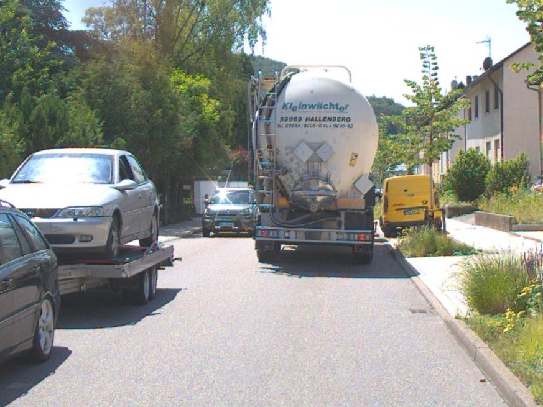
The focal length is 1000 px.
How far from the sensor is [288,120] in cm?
1919

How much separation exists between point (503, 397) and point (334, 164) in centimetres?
1165

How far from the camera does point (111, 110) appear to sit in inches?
1379

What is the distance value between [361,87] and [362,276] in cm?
359

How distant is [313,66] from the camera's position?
19787 millimetres

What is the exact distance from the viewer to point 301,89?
1933 centimetres

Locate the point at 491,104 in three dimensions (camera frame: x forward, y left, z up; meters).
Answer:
(53.37, -11.76, 5.03)

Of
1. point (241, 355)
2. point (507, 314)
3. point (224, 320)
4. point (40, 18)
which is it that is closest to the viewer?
point (241, 355)

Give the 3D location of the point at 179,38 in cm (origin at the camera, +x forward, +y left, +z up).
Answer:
(5165, 474, 811)

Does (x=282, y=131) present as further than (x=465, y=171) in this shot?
No

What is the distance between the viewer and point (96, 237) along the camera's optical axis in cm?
1220

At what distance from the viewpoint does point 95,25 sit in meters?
52.9

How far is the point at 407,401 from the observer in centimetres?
754

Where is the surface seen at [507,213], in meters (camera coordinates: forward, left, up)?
(33.11, -7.79, -0.31)

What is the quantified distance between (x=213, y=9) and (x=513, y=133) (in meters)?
16.1

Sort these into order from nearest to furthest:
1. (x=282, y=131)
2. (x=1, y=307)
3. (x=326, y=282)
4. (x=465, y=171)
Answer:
1. (x=1, y=307)
2. (x=326, y=282)
3. (x=282, y=131)
4. (x=465, y=171)

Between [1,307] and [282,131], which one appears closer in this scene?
[1,307]

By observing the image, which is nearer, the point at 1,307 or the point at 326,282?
the point at 1,307

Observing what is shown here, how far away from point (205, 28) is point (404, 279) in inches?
1413

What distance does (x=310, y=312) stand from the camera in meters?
12.9

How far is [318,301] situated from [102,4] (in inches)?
1649

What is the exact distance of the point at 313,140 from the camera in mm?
19082

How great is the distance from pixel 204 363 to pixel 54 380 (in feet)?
4.58
